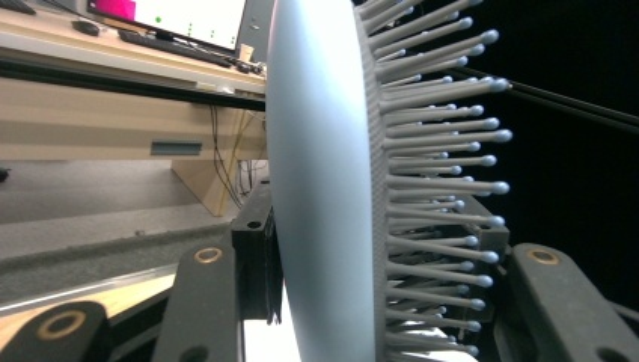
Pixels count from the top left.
Based on this photo, what's the distance between the spot at column 56, row 299 and the spot at column 617, row 178? (Unit: inches) A rough figure will do. 48 in
Is the spot at column 15, row 55 more in the foreground than the spot at column 109, row 299? (Y/N) N
Guess how far the spot at column 583, row 98 is from the lens. (Unit: inches) A rough figure will do. 35 in
In this picture, how far from the camera is the spot at column 617, row 178? (Unit: inches) A rough figure will do. 34 in
Could you tell me how far apart the spot at column 324, row 71 and the spot at column 583, row 98 really are? (Unit: inches) A rough figure will do. 44 in
For my depth test, please say which of the spot at column 56, row 299 and the spot at column 214, row 284 is the farther object. the spot at column 56, row 299
